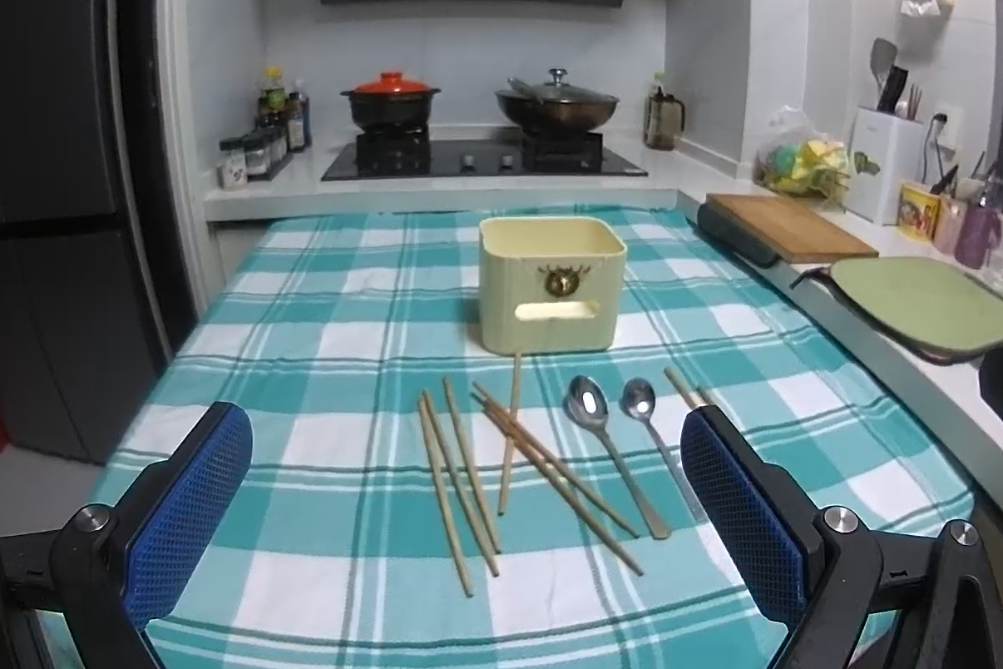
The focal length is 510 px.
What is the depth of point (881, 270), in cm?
60.7
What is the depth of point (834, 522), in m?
0.06
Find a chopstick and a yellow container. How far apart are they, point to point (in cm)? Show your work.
Chopstick: pixel (483, 542), depth ≈ 34.5 cm
Yellow container: pixel (552, 276), depth ≈ 54.7 cm
Gap in the image plane ≈ 21.1 cm
Depth gap = 54.7 - 34.5 = 20.2 cm
Total distance = √(gap in the image plane² + depth gap²) = √(21.1² + 20.2²) = 29.2 cm
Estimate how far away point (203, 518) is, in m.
0.08
